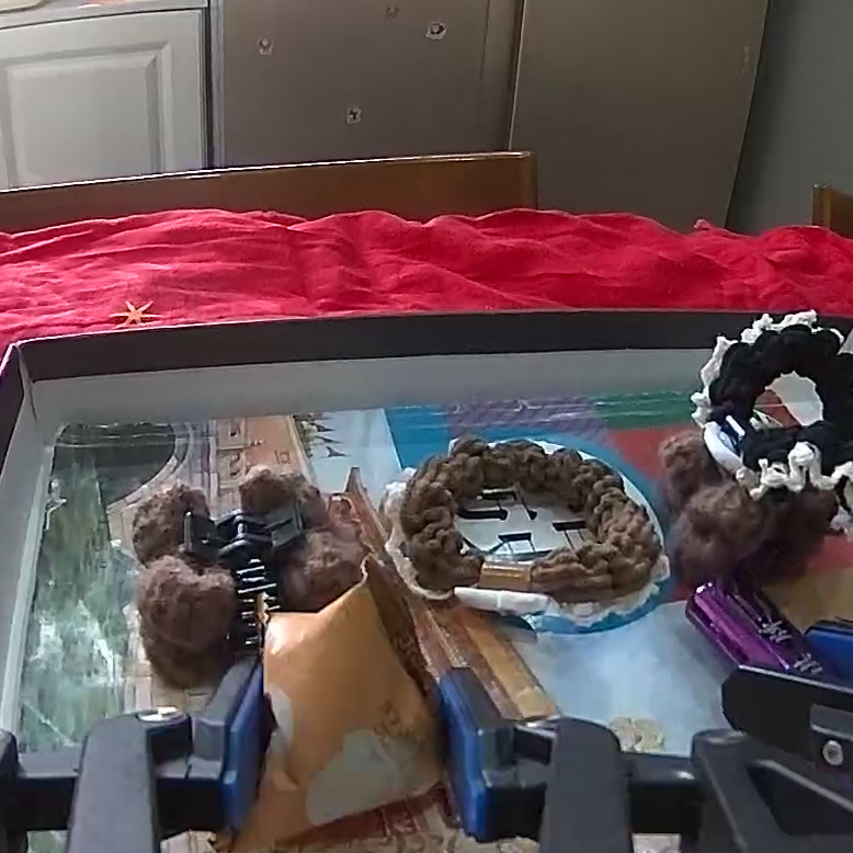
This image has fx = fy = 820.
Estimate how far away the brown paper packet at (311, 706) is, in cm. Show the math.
True size: about 3.7 cm
Edge pixels: (280, 613), (348, 815)
Size in the image = sqrt((348 - 280)^2 + (815 - 613)^2) = 213 px
Depth = focal length * true size / size in the image = 820 * 3.7 / 213 = 14.2 cm
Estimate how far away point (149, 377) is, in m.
0.249
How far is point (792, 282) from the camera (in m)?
0.392
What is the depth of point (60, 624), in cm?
19.4
